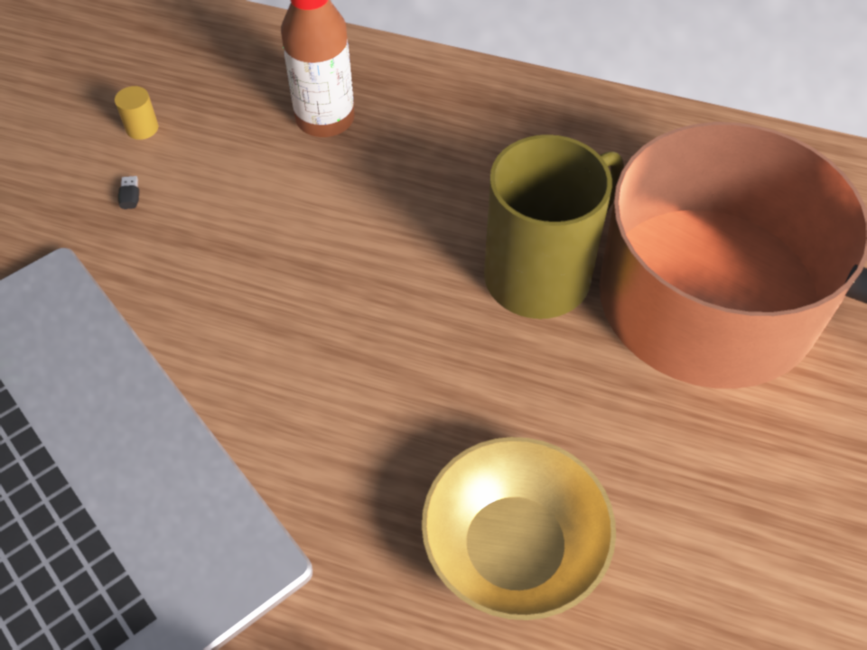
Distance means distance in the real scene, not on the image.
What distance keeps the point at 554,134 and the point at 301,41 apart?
0.742 feet

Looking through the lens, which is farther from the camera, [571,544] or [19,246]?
[19,246]

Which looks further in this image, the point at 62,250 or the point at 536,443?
the point at 62,250

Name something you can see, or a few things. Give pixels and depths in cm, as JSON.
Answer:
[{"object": "mug", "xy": [544, 252], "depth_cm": 66.4}, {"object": "USB stick", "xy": [128, 193], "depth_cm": 78.6}]

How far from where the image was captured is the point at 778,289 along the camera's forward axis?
74.0 cm

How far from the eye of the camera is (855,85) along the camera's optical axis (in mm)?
2189

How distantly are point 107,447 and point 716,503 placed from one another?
40.7 cm

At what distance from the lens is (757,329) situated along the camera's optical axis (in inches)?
24.81

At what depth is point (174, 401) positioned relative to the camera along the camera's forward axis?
67.9 centimetres

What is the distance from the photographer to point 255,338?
72.1cm

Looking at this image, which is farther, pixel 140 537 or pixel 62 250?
pixel 62 250

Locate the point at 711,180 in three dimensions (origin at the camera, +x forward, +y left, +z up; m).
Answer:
(0.755, -0.213, 0.111)

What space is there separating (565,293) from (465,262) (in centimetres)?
9.1

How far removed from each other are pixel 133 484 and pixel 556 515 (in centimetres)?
27.7

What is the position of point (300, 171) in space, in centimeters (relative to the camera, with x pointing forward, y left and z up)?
(81.2, 11.0, 12.6)

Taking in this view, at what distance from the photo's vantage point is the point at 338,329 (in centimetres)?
72.6

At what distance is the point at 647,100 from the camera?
2.813 ft

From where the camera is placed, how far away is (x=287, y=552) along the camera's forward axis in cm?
61.8
